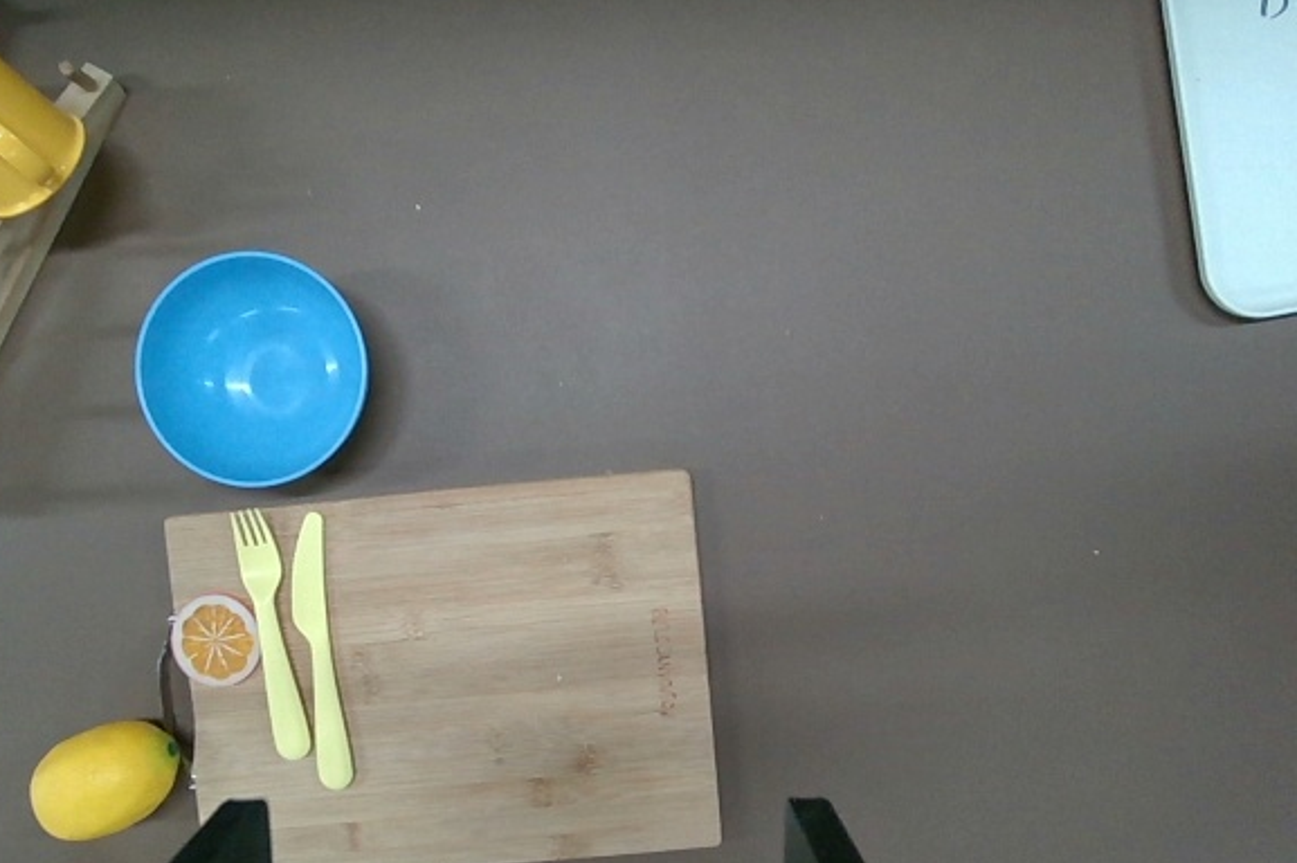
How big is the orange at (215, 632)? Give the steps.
Actual size: about 5.6 cm
Endpoints: (215, 594), (215, 684)
Size in the image = 684 - 594 = 90 px
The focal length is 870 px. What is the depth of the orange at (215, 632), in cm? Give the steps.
Distance from the camera = focal length * actual size / size in the image = 870 * 5.6 / 90 = 54.1 cm
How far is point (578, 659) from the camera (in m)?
0.539
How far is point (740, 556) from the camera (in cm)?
54.8
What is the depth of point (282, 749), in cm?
54.1
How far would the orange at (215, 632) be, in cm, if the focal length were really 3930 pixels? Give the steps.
Distance from the camera = focal length * actual size / size in the image = 3930 * 5.6 / 90 = 244.5 cm
